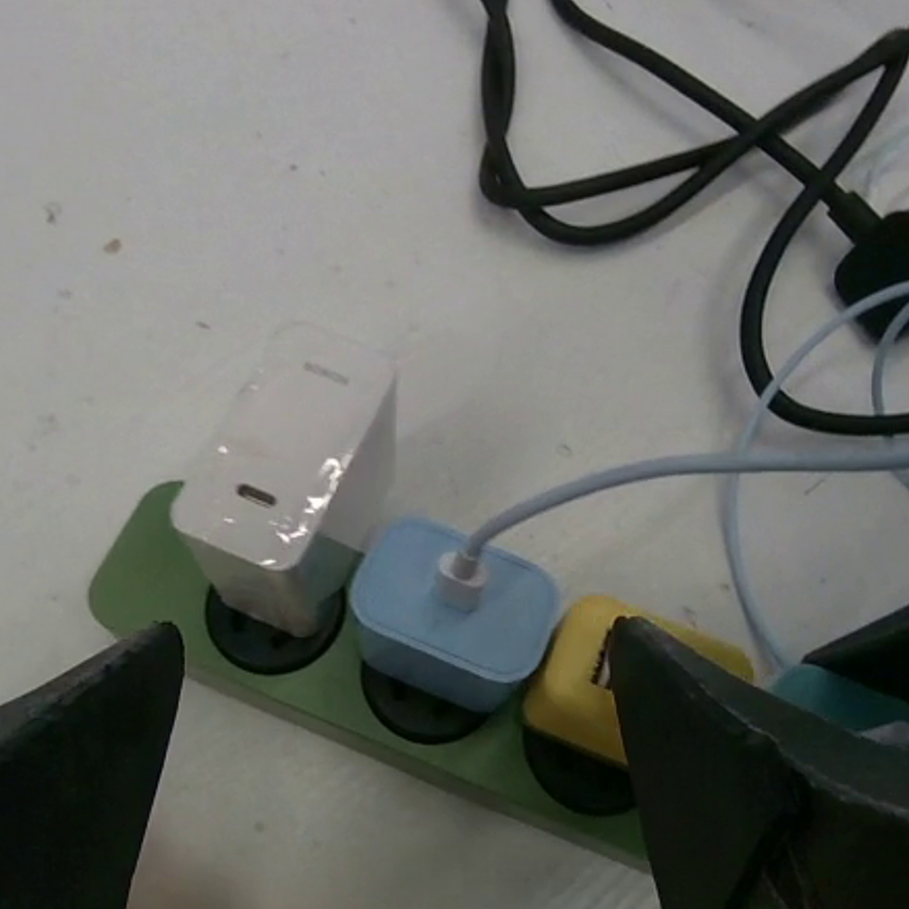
**depth of the yellow plug
(1) 11.4 cm
(2) 16.2 cm
(3) 8.0 cm
(4) 23.2 cm**
2

**Verify: TCP axis passes within 3.8 cm of the white charger.
(1) Yes
(2) No**
1

**How far forward until the jaws are level with the white charger?
(1) 2.8 cm
(2) 1.5 cm**
1

**Could you tell me how far to the left or right the yellow plug is from the fingers?
(1) left by 3.4 cm
(2) right by 3.4 cm**
2

